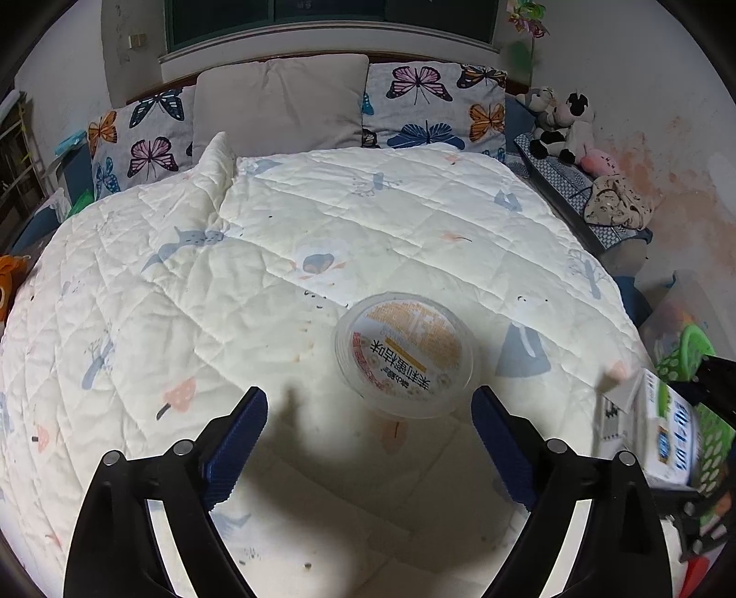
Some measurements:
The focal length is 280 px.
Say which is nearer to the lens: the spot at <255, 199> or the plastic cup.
plastic cup
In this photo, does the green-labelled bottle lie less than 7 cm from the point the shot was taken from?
no green-labelled bottle in view
